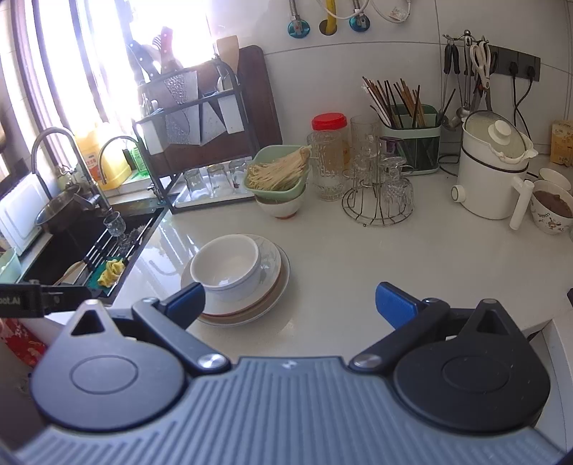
* **range to the spot at (360, 163):** 21.8 inches.
* **camera-to-wall tiles at (376, 21) distance:** 19.9 inches.
* **the spot at (444, 92) depth from viewpoint:** 22.1 inches.
* **the spot at (239, 341) distance to camera:** 14.8 inches.
* **estimated 3D distance, the spot at (360, 163) to the wall tiles at (376, 21):** 15.6 inches.
